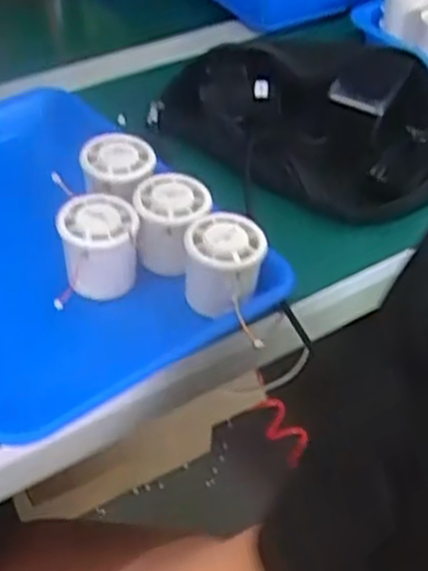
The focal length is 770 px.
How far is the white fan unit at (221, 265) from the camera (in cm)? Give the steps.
Endpoints: (214, 211), (214, 318)
Physical size ≈ 7.8 cm
Size in pixels = 318 - 211 = 107 px
Distance from the camera = focal length * physical size / size in pixels = 770 * 7.8 / 107 = 56.1 cm
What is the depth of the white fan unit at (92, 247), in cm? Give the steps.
Endpoints: (97, 193), (97, 301)
Physical size ≈ 7.9 cm
Size in pixels = 301 - 193 = 108 px
Distance from the camera = focal length * physical size / size in pixels = 770 * 7.9 / 108 = 56.3 cm
